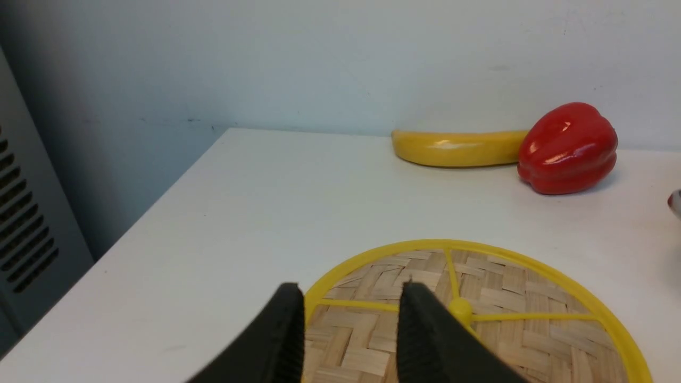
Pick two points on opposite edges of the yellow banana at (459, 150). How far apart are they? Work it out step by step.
Actual span ~ 3.4 cm
Edge pixels: (459, 133), (459, 166)
Span in pixels = 166 - 133 = 33 px
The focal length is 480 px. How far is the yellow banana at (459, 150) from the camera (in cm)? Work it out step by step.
Depth = focal length * actual span / span in pixels = 480 * 3.4 / 33 = 49.5 cm
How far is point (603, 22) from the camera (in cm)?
47.5
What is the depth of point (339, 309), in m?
0.333
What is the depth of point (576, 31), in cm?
48.4
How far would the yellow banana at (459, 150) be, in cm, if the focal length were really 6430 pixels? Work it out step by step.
Depth = focal length * actual span / span in pixels = 6430 * 3.4 / 33 = 662.5 cm
